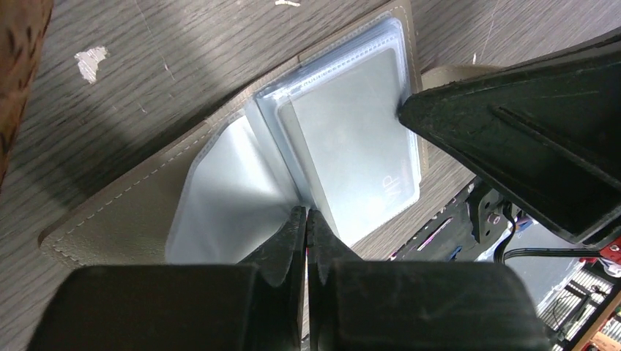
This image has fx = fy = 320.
Prompt: Not the pixel distance, the real one: how far is pixel [477, 185] from pixel [452, 145], in metres?
Response: Around 0.141 m, point to point.

Prompt: please estimate depth for pixel [170, 118]
Give it in metres.
Response: 0.106 m from the camera.

Prompt: How much distance separates the camera from pixel [512, 158], in metres?
Response: Pixel [512, 158] sits about 0.118 m away.

Prompt: Depth reading at pixel [29, 96], in metres?
Response: Pixel [29, 96] sits about 0.084 m away.

Prompt: From this vantage point, how far off is pixel [244, 137], in metres?
Response: Roughly 0.118 m from the viewpoint.

Prompt: Now find how far pixel [170, 118] is from pixel [29, 96]. Give it in metres.
Response: Roughly 0.036 m.

Prompt: the camera and pixel [477, 185] less than 0.4 m apart? Return a boolean.
Response: true

Prompt: Find the distance between pixel [452, 145] and the camera. Give it in metres.
Response: Its depth is about 0.128 m.

